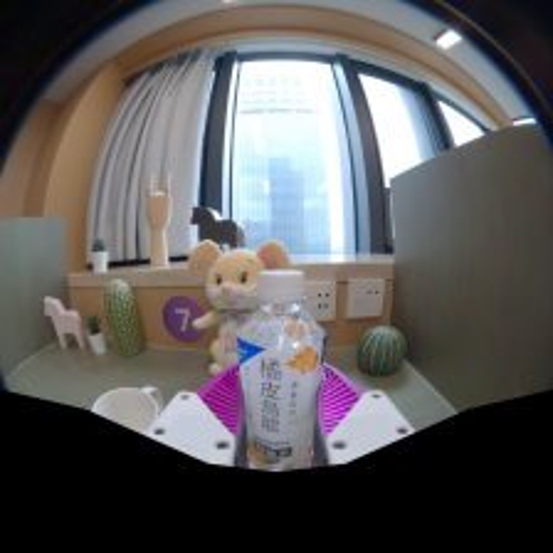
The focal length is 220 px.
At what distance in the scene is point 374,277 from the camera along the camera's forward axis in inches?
24.87

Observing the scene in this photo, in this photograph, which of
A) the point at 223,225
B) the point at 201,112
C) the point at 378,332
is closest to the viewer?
the point at 378,332

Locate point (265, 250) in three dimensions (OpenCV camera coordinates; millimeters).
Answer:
(-29, -63, 537)

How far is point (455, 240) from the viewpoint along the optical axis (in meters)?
0.33

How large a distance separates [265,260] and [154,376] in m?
0.47

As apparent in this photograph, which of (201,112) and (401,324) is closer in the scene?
(401,324)

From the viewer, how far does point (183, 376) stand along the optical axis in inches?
20.51

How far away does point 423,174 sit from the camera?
407 mm

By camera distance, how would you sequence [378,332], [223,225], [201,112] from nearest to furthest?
[378,332]
[223,225]
[201,112]

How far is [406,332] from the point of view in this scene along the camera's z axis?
54.7cm

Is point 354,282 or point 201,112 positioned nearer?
point 354,282

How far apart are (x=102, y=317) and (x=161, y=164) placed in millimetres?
969

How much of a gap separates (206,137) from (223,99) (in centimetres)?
41.2

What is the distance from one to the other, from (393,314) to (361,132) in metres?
1.48

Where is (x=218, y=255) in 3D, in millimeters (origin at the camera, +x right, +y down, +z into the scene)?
(-156, -54, 560)

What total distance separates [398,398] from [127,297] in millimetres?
831

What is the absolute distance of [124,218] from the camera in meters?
1.04

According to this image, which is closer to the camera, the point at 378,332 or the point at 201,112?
the point at 378,332

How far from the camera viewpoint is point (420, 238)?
1.536 ft

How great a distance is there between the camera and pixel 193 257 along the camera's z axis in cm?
55.5

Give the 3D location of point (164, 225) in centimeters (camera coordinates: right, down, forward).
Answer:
(-46.7, -20.6, 79.2)

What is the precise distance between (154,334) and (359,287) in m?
0.72

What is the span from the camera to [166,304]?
657mm
